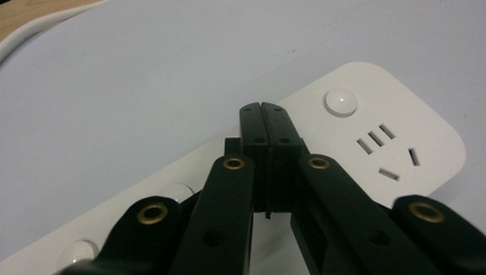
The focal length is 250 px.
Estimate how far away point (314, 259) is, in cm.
6.9
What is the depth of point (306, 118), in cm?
11.7
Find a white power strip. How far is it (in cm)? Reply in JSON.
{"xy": [365, 123], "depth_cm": 11.4}
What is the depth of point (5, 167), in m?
0.15
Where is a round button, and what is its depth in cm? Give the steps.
Position in the image: (339, 100)
Edge pixels: (324, 102), (357, 102)
Apparent size = 357 - 324 = 33 px
Actual size ≈ 1.5 cm
Depth = focal length × actual size / apparent size = 250 × 1.5 / 33 = 11.4 cm
